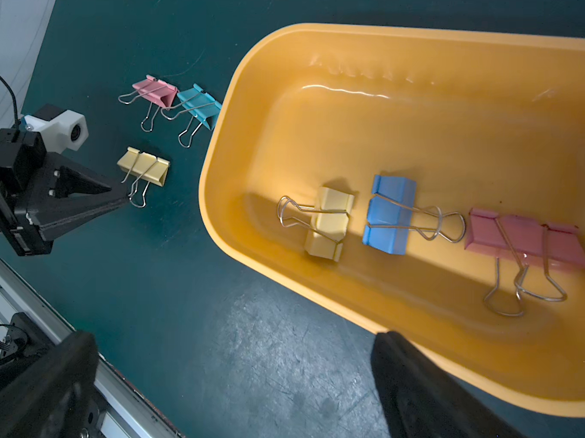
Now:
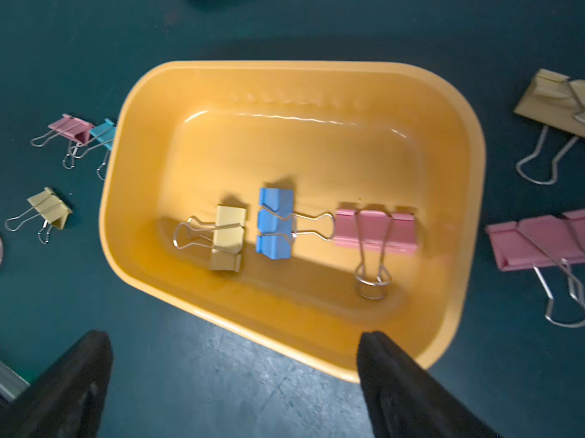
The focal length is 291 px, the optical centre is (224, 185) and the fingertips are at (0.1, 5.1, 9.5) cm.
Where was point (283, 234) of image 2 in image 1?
[401, 228]
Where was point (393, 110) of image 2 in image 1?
[562, 104]
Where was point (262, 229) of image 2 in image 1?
[373, 220]
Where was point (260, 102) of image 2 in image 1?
[387, 81]
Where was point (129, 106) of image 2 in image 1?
[245, 69]
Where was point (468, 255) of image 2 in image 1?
out of view
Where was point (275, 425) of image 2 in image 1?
[363, 430]
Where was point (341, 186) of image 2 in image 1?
[478, 185]
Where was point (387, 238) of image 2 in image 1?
[540, 250]
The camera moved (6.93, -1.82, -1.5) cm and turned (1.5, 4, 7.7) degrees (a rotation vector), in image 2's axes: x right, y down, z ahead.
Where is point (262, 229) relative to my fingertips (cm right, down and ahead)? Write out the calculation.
Match in image 1: (373, 220)
Lens distortion: small
With the camera's turn undone = (373, 220) rotated by (-1.5, -4, -7.7) degrees = (352, 208)
Parallax in x = 352 − 262 = 90 px
Pixels from centre = 352 − 224 = 128 px
Depth = (focal length × move right − pixels from centre × move ahead) / parallax = (291 × 6.93 − 128 × (-1.5)) / 90 = (2016.63 − (-192)) / 90 = 2208.63 / 90 = 24.5 cm
Right of the camera ≈ 3.2 cm
Down from the camera ≈ 3.5 cm
Offset = (right, down, depth) − fingertips = (3.2, 3.5, 24.5) − (0.1, 5.1, 9.5) = (3.1, -1.6, 15.0) cm
Between the fingers? no
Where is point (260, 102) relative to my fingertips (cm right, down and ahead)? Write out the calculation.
Match in image 1: (387, 81)
Lens distortion: small
With the camera's turn undone = (387, 81) rotated by (-1.5, -4, -7.7) degrees = (346, 74)
Parallax in x = 346 − 260 = 86 px
Pixels from centre = 346 − 224 = 122 px
Depth = (focal length × move right − pixels from centre × move ahead) / parallax = (291 × 6.93 − 122 × (-1.5)) / 86 = (2016.63 − (-183)) / 86 = 2199.63 / 86 = 25.6 cm
Right of the camera ≈ 3.1 cm
Down from the camera ≈ -6.8 cm
Offset = (right, down, depth) − fingertips = (3.1, -6.8, 25.6) − (0.1, 5.1, 9.5) = (3.0, -11.9, 16.1) cm
Between the fingers? no
